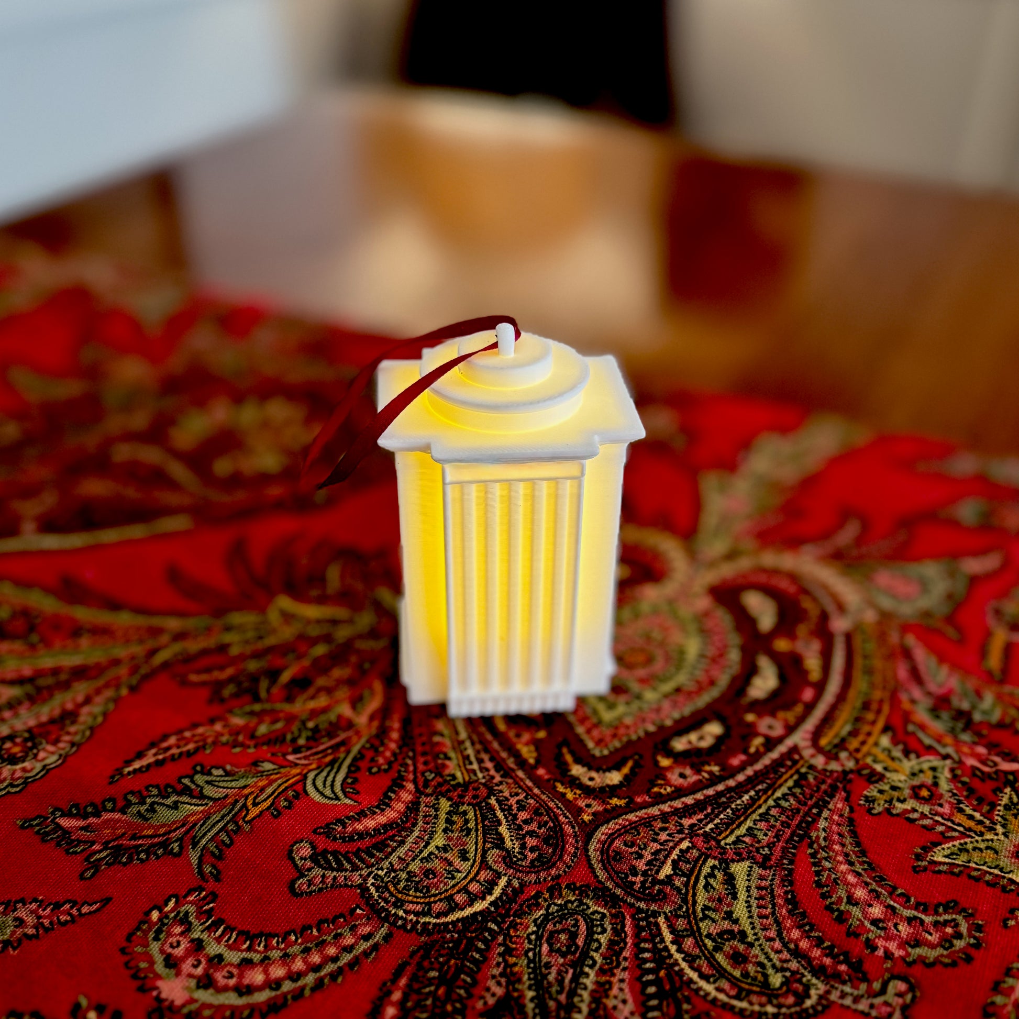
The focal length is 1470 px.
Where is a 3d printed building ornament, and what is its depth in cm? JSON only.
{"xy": [504, 514], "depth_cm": 30.6}
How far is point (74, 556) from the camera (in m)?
0.382
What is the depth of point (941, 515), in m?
0.407
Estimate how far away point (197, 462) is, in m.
0.430
